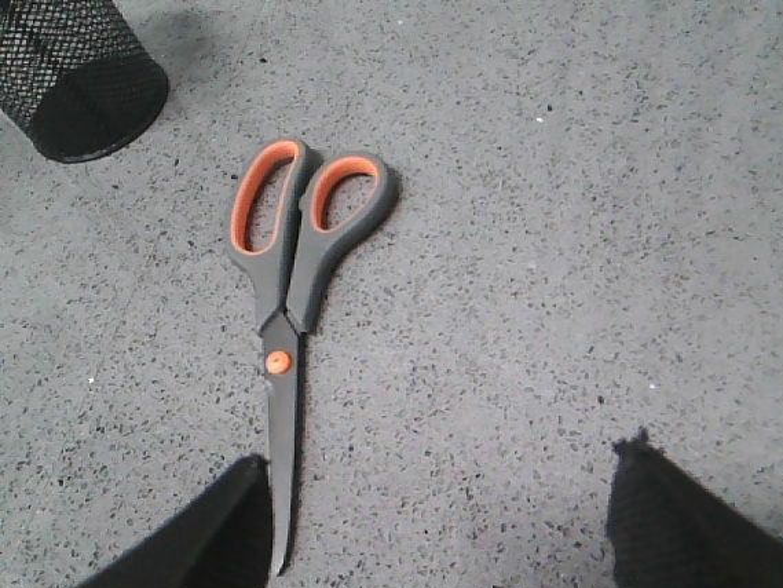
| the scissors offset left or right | Left by 66mm. |
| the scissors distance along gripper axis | 187mm. |
